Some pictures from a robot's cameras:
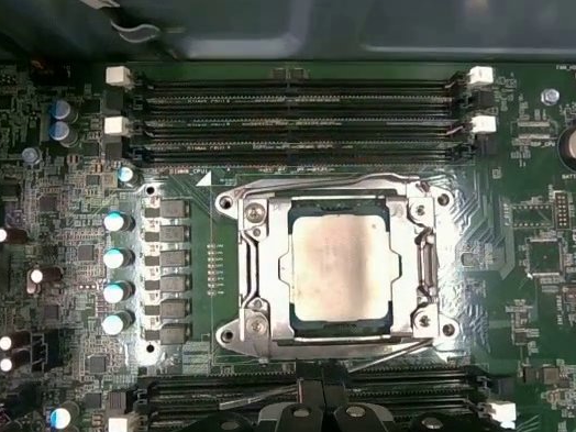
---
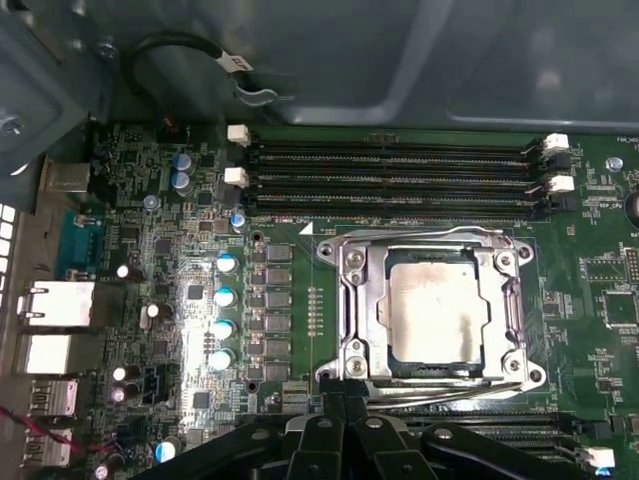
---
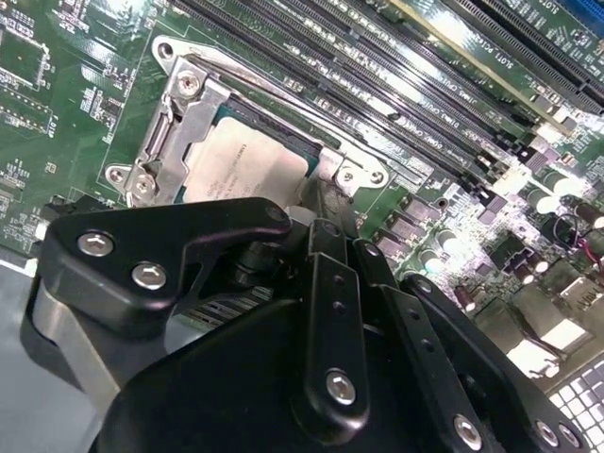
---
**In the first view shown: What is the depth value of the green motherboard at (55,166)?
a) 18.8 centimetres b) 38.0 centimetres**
a

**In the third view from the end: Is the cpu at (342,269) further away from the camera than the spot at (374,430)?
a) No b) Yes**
b

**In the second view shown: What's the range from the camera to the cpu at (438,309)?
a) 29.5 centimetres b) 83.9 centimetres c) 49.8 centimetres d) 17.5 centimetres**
d

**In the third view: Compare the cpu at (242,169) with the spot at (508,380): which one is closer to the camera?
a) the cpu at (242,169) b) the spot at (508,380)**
b

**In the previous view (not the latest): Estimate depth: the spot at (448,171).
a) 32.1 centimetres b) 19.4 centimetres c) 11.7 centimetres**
b

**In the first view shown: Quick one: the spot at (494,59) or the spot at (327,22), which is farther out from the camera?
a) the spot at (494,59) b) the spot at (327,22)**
a

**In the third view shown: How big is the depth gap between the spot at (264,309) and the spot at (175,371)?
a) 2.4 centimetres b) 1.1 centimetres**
a

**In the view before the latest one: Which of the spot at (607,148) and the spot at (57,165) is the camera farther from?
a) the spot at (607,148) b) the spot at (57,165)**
a

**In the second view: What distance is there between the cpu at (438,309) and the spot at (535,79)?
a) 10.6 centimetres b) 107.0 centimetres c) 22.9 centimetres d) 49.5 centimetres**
a

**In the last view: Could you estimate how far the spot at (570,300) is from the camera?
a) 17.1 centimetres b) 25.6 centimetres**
a

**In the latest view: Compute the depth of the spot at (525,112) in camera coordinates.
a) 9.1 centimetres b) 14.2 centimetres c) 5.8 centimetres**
b

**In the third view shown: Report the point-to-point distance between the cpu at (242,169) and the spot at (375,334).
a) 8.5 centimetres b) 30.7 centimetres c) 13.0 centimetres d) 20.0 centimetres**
a

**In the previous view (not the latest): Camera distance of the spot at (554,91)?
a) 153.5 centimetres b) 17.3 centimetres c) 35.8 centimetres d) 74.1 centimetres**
b

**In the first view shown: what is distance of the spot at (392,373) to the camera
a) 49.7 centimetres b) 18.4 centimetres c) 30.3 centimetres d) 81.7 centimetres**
b

